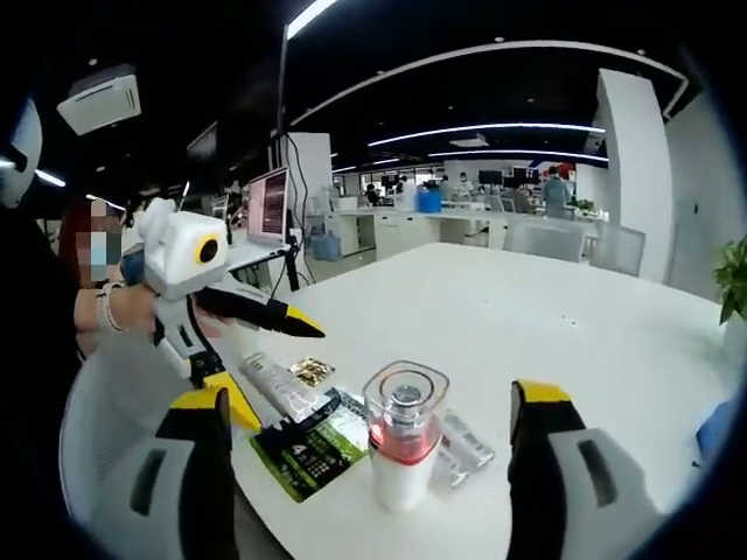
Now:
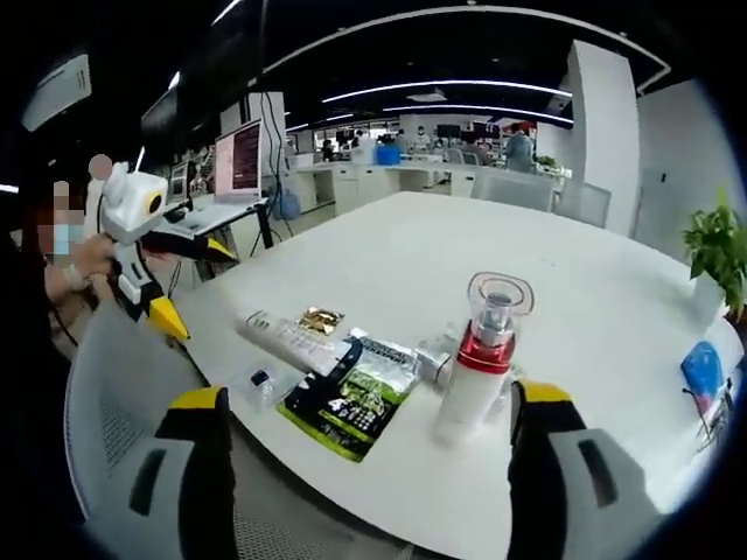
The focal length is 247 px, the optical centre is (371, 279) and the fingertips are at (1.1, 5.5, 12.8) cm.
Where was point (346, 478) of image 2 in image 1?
[285, 513]
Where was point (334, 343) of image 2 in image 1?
[316, 394]
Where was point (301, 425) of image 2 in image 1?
[265, 459]
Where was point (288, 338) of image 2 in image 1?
[275, 383]
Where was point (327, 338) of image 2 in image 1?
[311, 389]
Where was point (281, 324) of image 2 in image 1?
[273, 369]
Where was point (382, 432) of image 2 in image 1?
[328, 483]
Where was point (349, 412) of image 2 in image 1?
[307, 459]
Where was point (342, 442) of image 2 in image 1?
[292, 483]
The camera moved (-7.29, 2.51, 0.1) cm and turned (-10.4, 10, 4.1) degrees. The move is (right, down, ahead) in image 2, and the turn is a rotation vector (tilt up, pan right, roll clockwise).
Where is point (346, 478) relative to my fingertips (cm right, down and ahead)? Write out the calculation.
In image 1: (285, 513)
Lens distortion: too large to triangulate
Depth by eye ≈ 16.6 cm
Right of the camera ≈ -2.2 cm
Down from the camera ≈ 17.9 cm
Offset = (right, down, depth) − fingertips = (-2.2, 17.9, 16.6) − (1.1, 5.5, 12.8) = (-3.3, 12.4, 3.8) cm
Between the fingers? no
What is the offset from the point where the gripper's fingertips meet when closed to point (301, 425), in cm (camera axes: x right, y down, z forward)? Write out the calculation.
In image 1: (265, 459)
Lens distortion: too large to triangulate
Depth by eye ≈ 21.6 cm
Right of the camera ≈ -7.2 cm
Down from the camera ≈ 15.1 cm
Offset = (right, down, depth) − fingertips = (-7.2, 15.1, 21.6) − (1.1, 5.5, 12.8) = (-8.3, 9.6, 8.8) cm
Between the fingers? no
